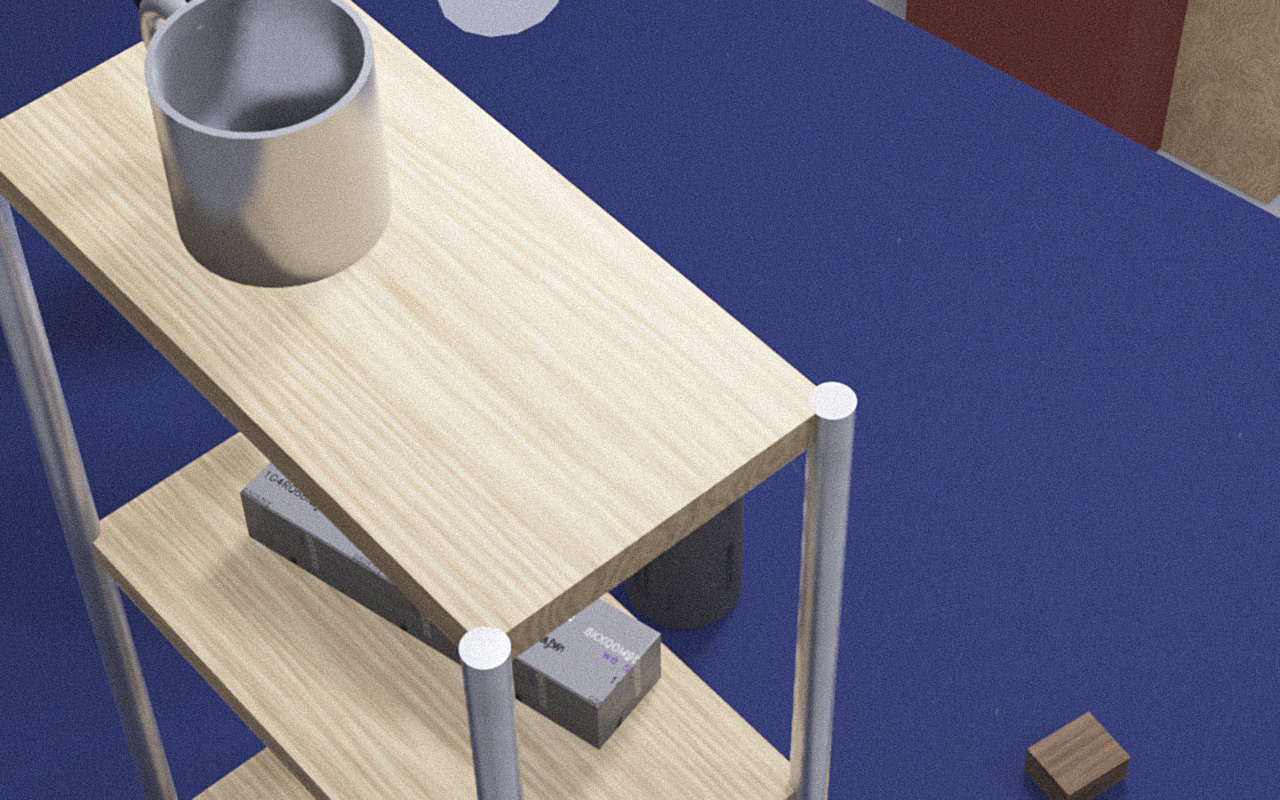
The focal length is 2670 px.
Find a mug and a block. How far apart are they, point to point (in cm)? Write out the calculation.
Mug: pixel (275, 179), depth ≈ 92.6 cm
Block: pixel (1077, 761), depth ≈ 141.6 cm
Gap in the image plane ≈ 44.7 cm
Depth gap = 141.6 − 92.6 = 49.0 cm
Straight-line distance = √(gap in the image plane² + depth gap²) = √(44.7² + 49.0²) = 66.3 cm
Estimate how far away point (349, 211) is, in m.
0.955
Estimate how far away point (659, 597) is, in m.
1.474
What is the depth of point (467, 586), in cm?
88.2
